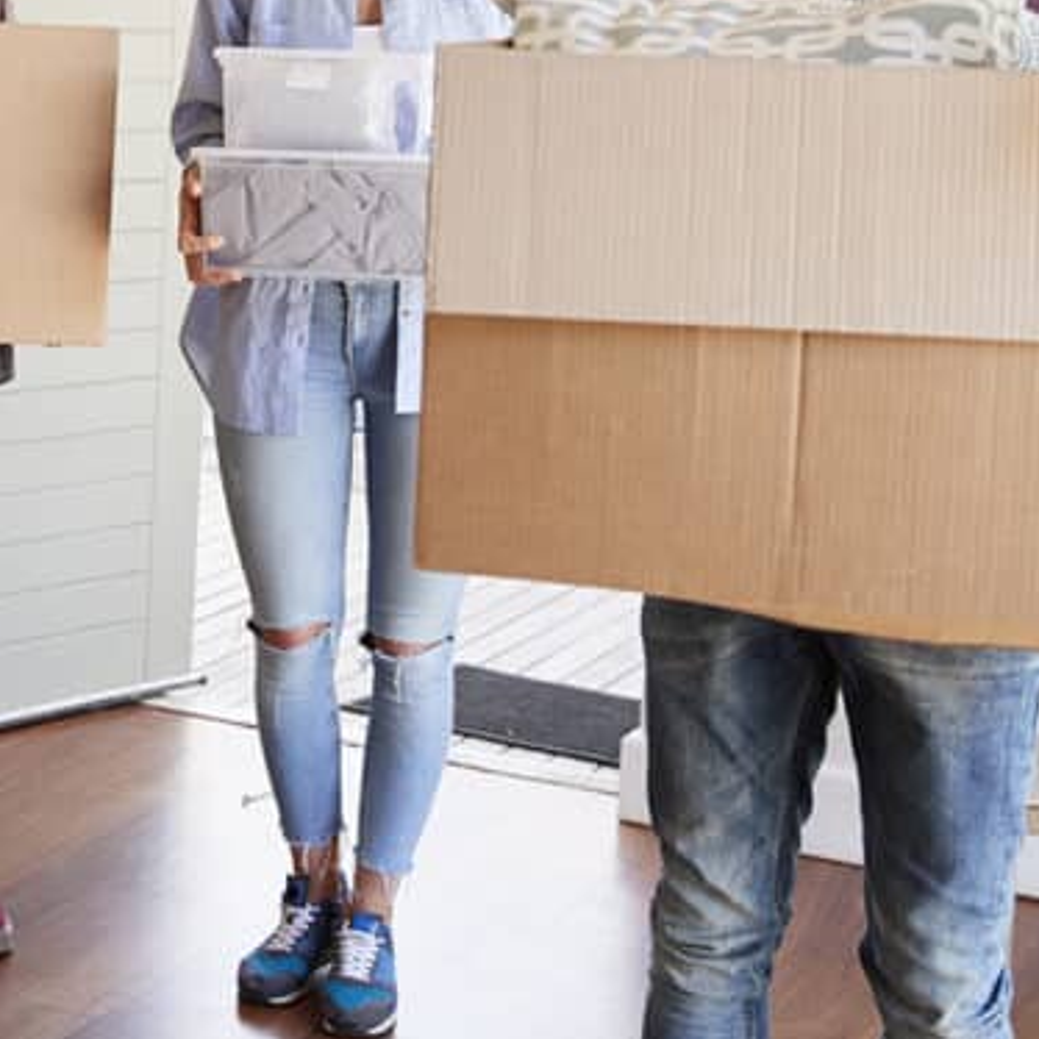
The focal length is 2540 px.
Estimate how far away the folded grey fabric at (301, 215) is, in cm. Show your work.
Edge pixels: (200, 212), (428, 220)
True size ≈ 23.5 cm
Size in pixels = sqrt((428 - 200)^2 + (220 - 212)^2) = 228 px
Depth = focal length * true size / size in pixels = 2540 * 23.5 / 228 = 261.8 cm
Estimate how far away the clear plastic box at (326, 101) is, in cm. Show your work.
Edge pixels: (223, 101), (431, 101)
True size ≈ 21.5 cm
Size in pixels = 431 - 223 = 208 px
Depth = focal length * true size / size in pixels = 2540 * 21.5 / 208 = 262.5 cm
